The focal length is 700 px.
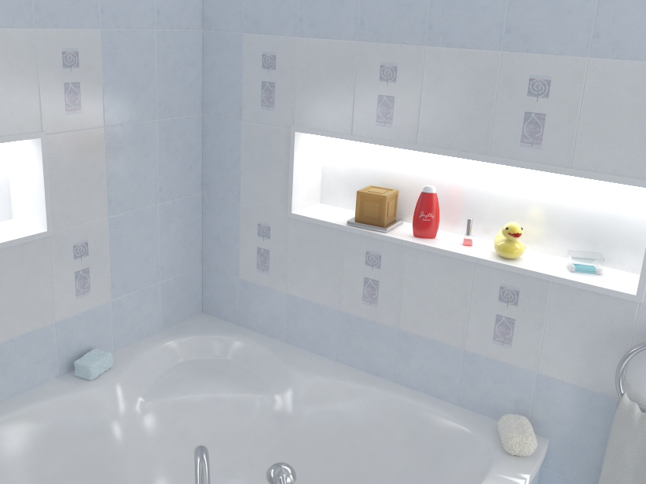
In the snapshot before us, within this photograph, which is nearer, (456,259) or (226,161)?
(456,259)

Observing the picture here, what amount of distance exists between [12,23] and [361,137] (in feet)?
3.85

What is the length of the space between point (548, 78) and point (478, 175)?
0.48m

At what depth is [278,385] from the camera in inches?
105

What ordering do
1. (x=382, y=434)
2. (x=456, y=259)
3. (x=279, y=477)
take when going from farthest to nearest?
(x=382, y=434)
(x=456, y=259)
(x=279, y=477)

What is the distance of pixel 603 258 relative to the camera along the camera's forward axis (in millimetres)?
2198

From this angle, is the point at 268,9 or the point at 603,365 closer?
the point at 603,365

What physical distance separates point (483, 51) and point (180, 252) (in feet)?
4.84

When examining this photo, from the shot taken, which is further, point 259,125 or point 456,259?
point 259,125

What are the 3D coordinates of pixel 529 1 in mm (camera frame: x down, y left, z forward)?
(-698, -599, 2036)

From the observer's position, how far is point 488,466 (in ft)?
7.28

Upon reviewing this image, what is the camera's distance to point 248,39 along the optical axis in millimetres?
2624

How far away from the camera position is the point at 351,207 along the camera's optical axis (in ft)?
9.10

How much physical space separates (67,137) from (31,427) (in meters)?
0.98

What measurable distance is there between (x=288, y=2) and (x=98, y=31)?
2.20 ft

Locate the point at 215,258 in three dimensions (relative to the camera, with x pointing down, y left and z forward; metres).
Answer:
(0.07, 0.46, 2.99)

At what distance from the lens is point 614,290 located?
2.09m

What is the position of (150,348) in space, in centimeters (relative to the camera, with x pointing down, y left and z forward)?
(43, 69, 277)

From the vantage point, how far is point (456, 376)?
2.47 meters

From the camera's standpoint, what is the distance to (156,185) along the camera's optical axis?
271 centimetres

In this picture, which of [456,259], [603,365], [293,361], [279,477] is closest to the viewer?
[279,477]

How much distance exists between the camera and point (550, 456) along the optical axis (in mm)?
2339

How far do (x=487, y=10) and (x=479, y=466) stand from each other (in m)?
1.43
